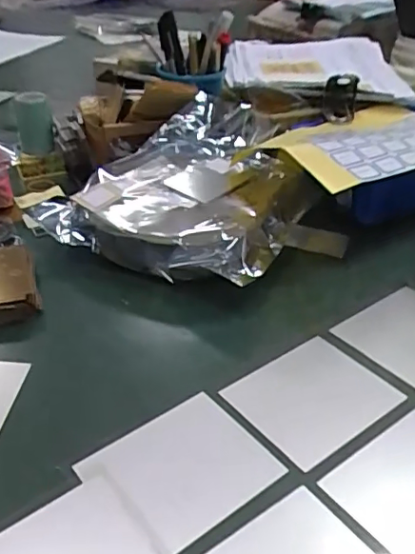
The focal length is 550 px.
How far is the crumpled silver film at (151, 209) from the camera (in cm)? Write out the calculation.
Opposite edges: (58, 243), (253, 111)
True size ~ 24.7 cm
Size in the image = sqrt((253 - 58)**2 + (243 - 111)**2) = 235 px
Depth = focal length * true size / size in the image = 550 * 24.7 / 235 = 57.8 cm
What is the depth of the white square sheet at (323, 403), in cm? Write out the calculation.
Opposite edges: (220, 391), (405, 398)
True size ~ 12.4 cm
Size in the image = sqrt((405 - 220)**2 + (398 - 391)**2) = 185 px
Depth = focal length * true size / size in the image = 550 * 12.4 / 185 = 36.9 cm
